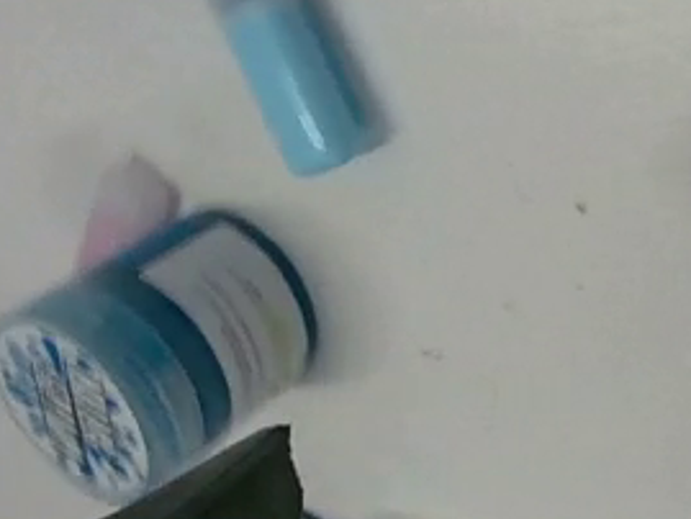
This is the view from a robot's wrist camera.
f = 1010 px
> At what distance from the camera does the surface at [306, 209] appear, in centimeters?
about 30.6 cm
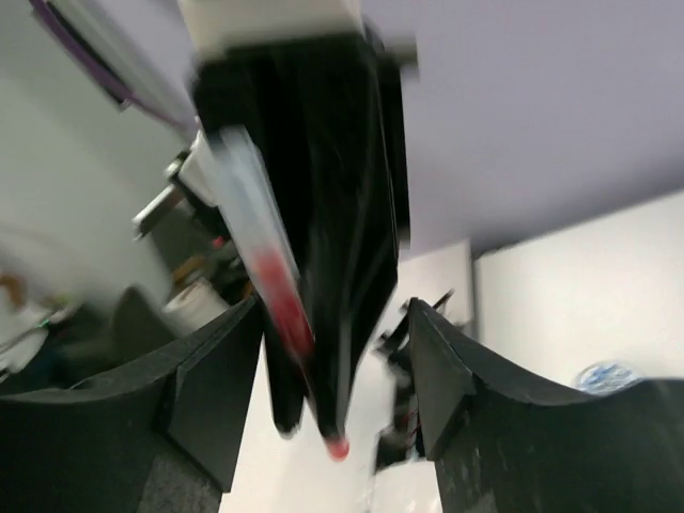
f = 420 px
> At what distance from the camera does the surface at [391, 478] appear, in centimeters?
about 53.7 cm
